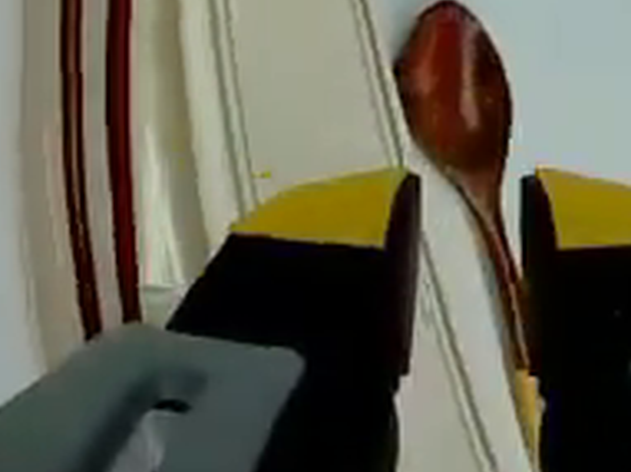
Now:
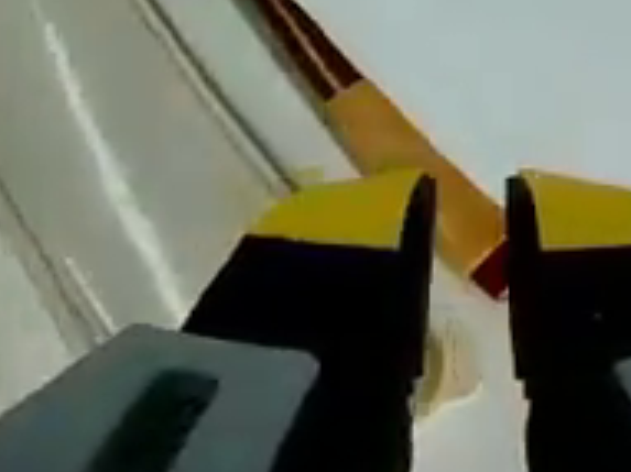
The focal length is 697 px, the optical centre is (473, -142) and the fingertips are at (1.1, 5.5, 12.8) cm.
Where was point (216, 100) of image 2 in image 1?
[449, 342]
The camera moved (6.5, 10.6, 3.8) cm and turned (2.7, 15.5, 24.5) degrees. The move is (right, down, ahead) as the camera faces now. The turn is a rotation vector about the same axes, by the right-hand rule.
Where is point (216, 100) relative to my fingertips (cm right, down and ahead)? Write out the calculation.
Same point in image 1: (449, 342)
Lens distortion: too large to triangulate
Depth ~ 13.4 cm
Right of the camera ~ -5.4 cm
Down from the camera ~ 5.1 cm
Offset = (right, down, depth) - fingertips = (-5.4, 5.1, 13.4) - (1.1, 5.5, 12.8) = (-6.5, -0.4, 0.6) cm
Would closing now pinch that exact spot? no
